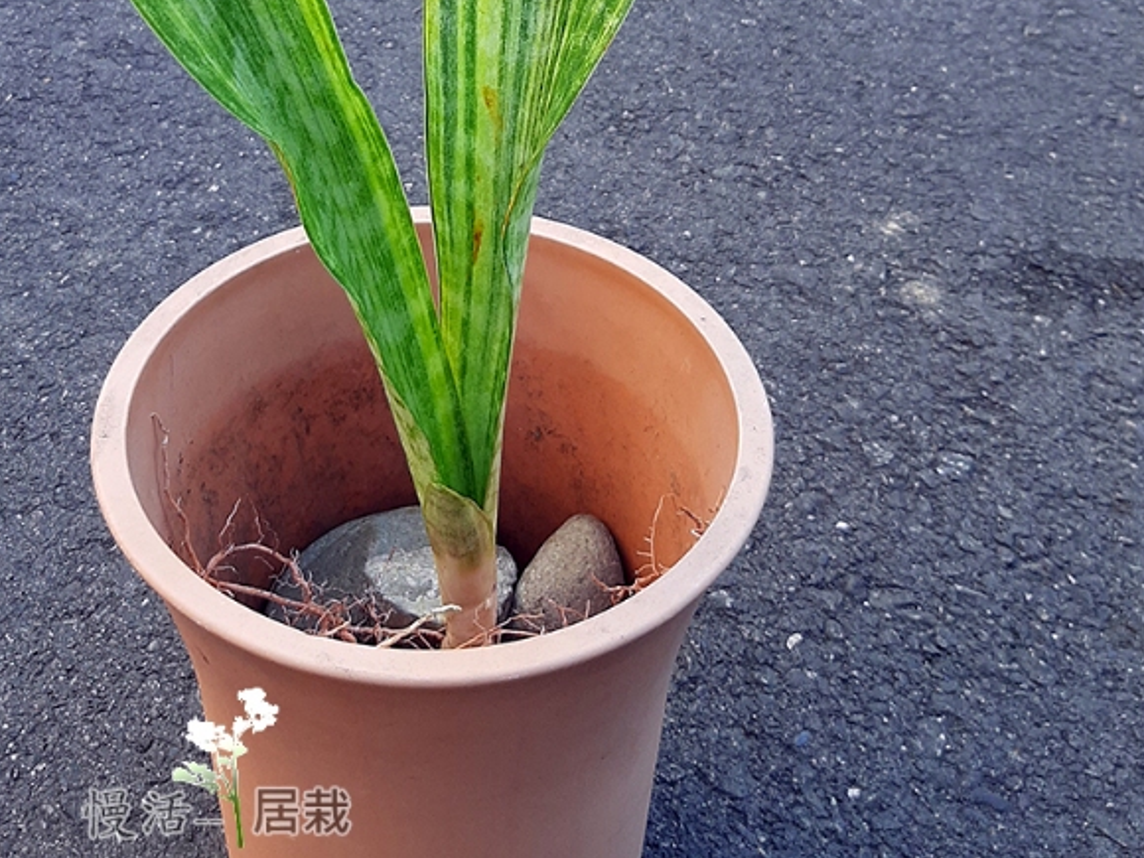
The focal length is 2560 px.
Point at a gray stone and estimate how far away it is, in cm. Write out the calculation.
Pixel: (381, 571)
Edge pixels: (277, 584), (517, 572)
Size in pixels = √((517 - 277)² + (584 - 572)²) = 240 px
Physical size ≈ 7.7 cm
Depth = focal length × physical size / size in pixels = 2560 × 7.7 / 240 = 82.1 cm
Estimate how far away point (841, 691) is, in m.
0.914
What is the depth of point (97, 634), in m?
0.937
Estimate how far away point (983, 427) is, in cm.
102.7
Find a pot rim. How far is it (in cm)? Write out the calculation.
Pixel: (460, 659)
Edge pixels: (103, 507), (764, 496)
Size in pixels = √((764 - 103)² + (507 - 496)²) = 661 px
Physical size ≈ 17.6 cm
Depth = focal length × physical size / size in pixels = 2560 × 17.6 / 661 = 68.2 cm
